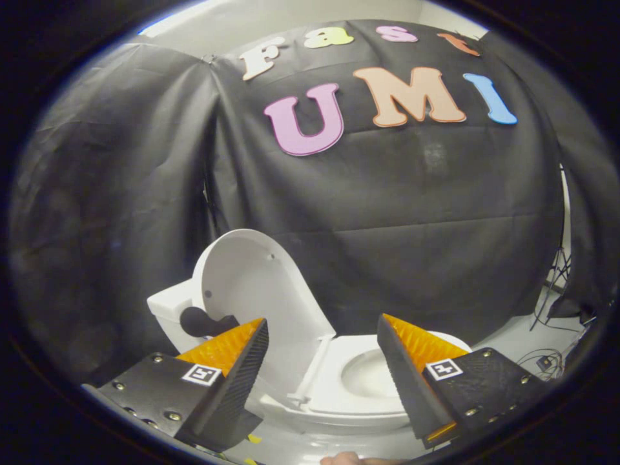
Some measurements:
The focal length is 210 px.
- pixel (267,168) depth from viewpoint: 82.9cm.
- dist the tank at pixel (172,314) to pixel (267,168): 73.1cm.
- distance from camera to the tank at pixel (172,314): 24.1cm.
- depth to pixel (413,160): 61.4cm.
